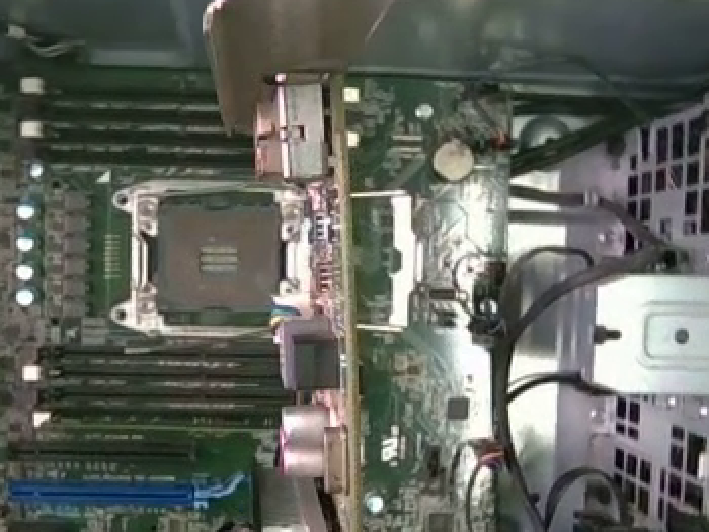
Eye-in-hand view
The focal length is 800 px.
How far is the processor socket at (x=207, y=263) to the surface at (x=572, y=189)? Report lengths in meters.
0.193 m
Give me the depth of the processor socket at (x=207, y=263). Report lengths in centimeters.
38.3 cm
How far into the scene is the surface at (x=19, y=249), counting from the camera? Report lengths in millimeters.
369 mm
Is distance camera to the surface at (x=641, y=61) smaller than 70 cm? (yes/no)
Yes
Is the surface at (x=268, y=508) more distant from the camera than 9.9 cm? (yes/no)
Yes
